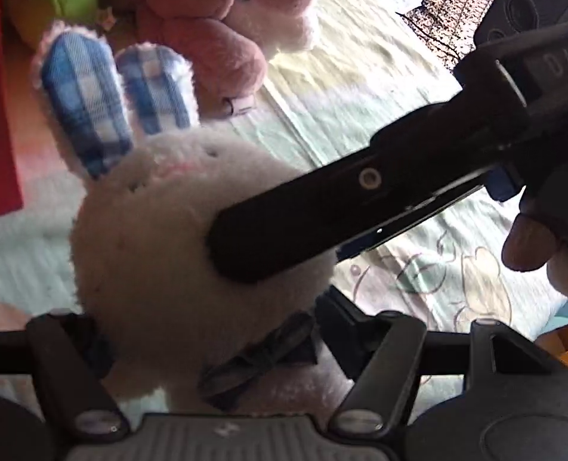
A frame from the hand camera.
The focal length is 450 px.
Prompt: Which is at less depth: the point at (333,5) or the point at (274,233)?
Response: It's the point at (274,233).

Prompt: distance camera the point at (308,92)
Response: Around 31.1 cm.

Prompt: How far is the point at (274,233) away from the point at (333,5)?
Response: 36.9 cm or so.

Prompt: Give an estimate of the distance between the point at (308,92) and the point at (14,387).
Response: Best guess: 26.5 cm.

